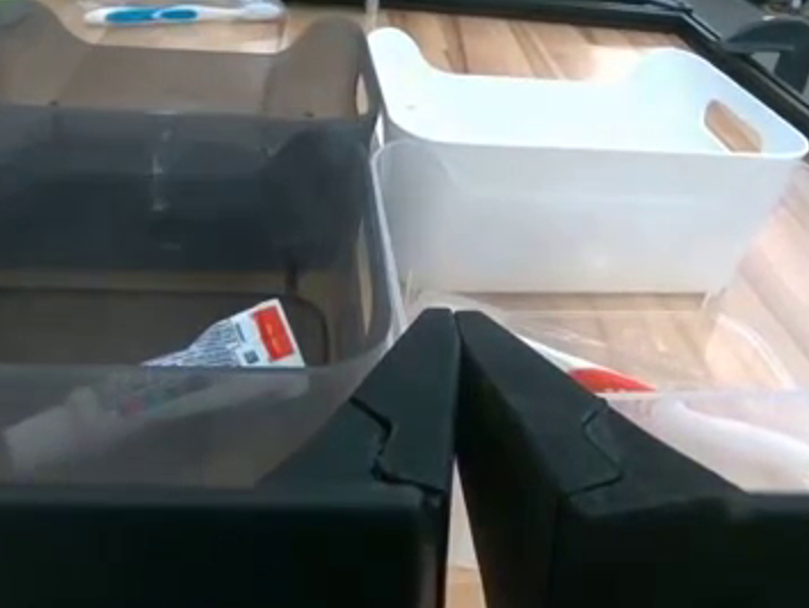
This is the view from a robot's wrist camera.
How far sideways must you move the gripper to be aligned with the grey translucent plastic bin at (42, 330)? Left: 154 mm
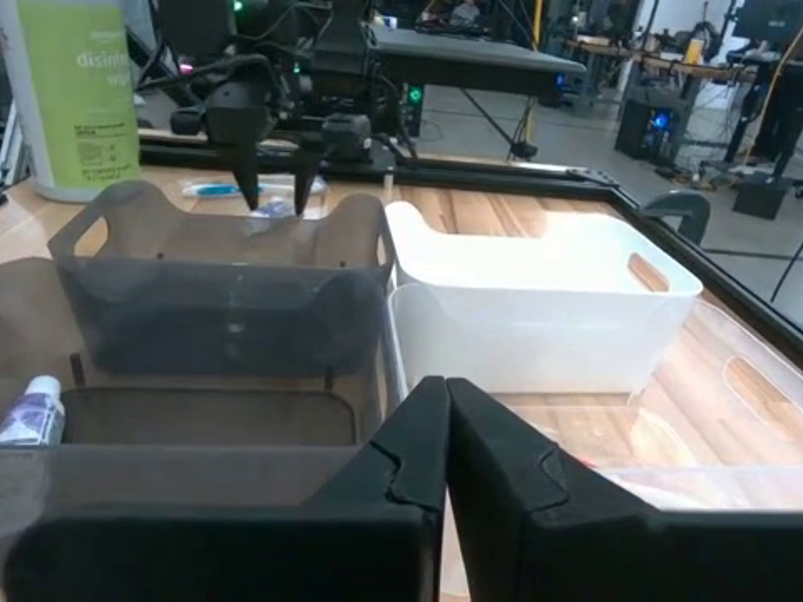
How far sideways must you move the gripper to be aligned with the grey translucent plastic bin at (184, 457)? Left: 85 mm
